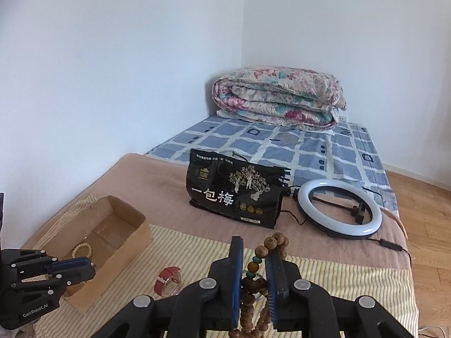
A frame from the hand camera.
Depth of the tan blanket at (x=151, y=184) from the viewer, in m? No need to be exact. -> 0.61 meters, roughly.
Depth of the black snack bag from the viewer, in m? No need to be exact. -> 0.49 meters, roughly.
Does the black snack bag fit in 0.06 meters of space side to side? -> no
